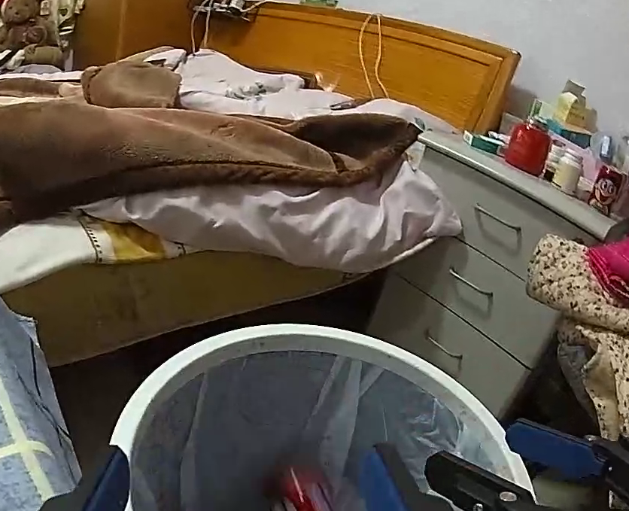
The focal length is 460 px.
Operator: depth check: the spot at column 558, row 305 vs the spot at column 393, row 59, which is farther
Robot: spot at column 393, row 59
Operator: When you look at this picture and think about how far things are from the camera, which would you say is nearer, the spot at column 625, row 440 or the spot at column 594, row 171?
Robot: spot at column 625, row 440
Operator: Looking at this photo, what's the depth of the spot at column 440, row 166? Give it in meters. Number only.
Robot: 0.845
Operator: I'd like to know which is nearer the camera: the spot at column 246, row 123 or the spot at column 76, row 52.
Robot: spot at column 246, row 123
